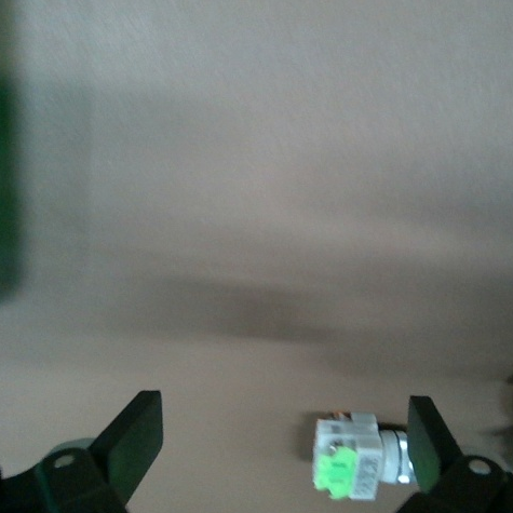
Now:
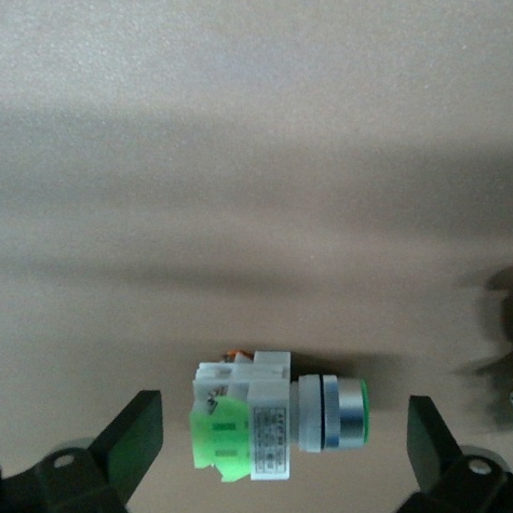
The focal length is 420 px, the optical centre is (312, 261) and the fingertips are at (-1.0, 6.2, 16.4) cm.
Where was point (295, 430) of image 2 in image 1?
[382, 469]
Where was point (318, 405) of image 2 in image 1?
[396, 453]
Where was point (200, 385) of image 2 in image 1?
[323, 437]
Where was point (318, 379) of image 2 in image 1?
[394, 434]
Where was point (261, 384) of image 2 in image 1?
[363, 438]
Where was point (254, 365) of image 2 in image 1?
[354, 423]
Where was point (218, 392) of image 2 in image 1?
[337, 443]
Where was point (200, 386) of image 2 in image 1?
[324, 437]
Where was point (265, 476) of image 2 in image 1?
[358, 497]
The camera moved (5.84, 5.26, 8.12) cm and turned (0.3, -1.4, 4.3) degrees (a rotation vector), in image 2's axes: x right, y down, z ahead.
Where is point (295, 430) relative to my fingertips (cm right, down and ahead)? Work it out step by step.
In image 1: (382, 469)
Lens distortion: small
With the camera's turn undone = (382, 469) rotated by (-0.3, 1.4, -4.3) degrees = (408, 466)
Parallax in x = 408 - 295 = 113 px
Pixels from centre = 408 - 312 = 96 px
Depth = (focal length · move right - pixels from centre · move ahead) / parallax = (420 · 5.84 - 96 · 8.12) / 113 = (2452.8 - 779.52) / 113 = 1673.28 / 113 = 14.8 cm
Right of the camera = (x - centre x) · depth / focal length = (295 - 312) · 14.8 / 420 = -0.6 cm
Down from the camera = (y - centre y) · depth / focal length = (430 - 261) · 14.8 / 420 = 6.0 cm
From the fingertips = (right, down, depth) - fingertips = (-0.6, 6.0, 14.8) - (-1.0, 6.2, 16.4) = (0.4, -0.2, -1.6) cm
Would closing now pinch that exact spot? yes
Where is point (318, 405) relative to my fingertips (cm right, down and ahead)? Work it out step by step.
In image 1: (396, 453)
Lens distortion: small
With the camera's turn undone = (396, 453) rotated by (-0.3, 1.4, -4.3) degrees = (421, 449)
Parallax in x = 421 - 318 = 103 px
Pixels from centre = 421 - 312 = 109 px
Depth = (focal length · move right - pixels from centre · move ahead) / parallax = (420 · 5.84 - 109 · 8.12) / 103 = (2452.8 - 885.08) / 103 = 1567.72 / 103 = 15.2 cm
Right of the camera = (x - centre x) · depth / focal length = (318 - 312) · 15.2 / 420 = 0.2 cm
Down from the camera = (y - centre y) · depth / focal length = (405 - 261) · 15.2 / 420 = 5.2 cm
From the fingertips = (right, down, depth) - fingertips = (0.2, 5.2, 15.2) - (-1.0, 6.2, 16.4) = (1.2, -1.0, -1.2) cm
Would closing now pinch that exact spot? maybe
